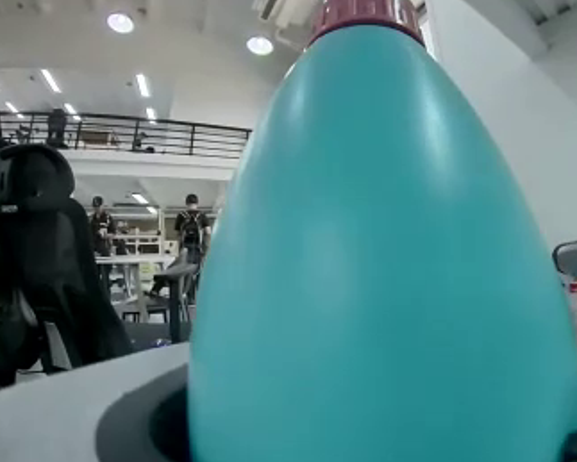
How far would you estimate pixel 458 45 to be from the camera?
2229 mm

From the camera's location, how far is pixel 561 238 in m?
1.460

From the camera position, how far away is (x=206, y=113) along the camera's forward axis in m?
6.114

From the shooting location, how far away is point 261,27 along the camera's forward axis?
5.260 meters

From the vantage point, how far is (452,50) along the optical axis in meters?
2.322

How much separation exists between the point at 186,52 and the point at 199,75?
0.626m

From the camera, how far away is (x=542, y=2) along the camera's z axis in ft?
3.384

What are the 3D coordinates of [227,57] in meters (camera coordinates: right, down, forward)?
(-1.686, -3.968, 5.976)

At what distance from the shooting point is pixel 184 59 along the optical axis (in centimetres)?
574.8

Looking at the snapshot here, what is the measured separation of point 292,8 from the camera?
425.1 cm

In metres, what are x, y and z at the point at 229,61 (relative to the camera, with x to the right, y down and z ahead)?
(-1.633, -3.889, 6.002)

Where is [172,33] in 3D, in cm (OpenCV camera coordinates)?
(-298.8, -428.4, 551.0)

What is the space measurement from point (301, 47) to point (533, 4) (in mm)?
5098

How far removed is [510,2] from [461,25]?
129.3 cm

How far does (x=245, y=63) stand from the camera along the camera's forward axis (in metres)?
6.095

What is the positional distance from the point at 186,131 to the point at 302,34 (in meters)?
3.218

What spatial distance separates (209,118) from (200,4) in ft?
8.098
